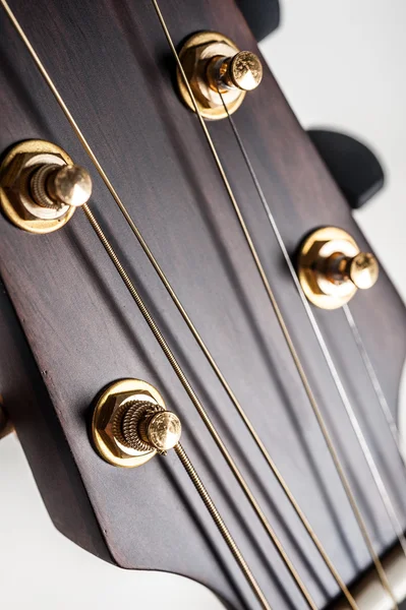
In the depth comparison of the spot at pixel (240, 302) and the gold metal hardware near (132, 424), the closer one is the gold metal hardware near (132, 424).
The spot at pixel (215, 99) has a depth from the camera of 21 cm.
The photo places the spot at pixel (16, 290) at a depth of 19 cm.
